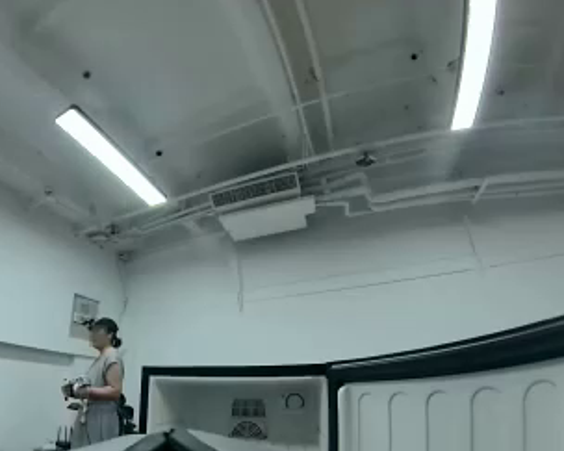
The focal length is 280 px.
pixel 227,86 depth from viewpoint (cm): 240.9
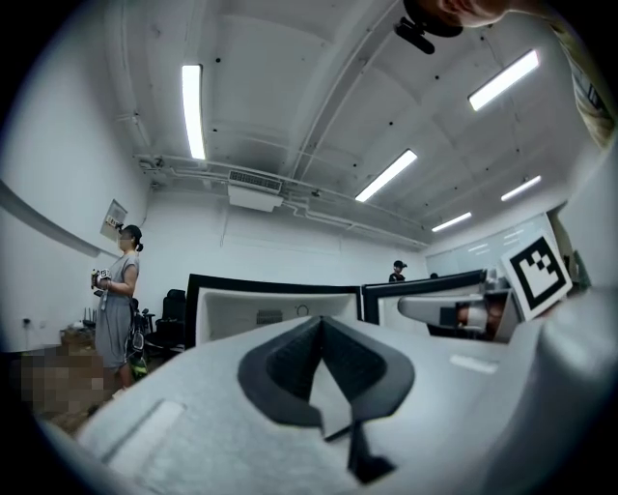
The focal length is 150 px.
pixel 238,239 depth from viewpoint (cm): 262.0
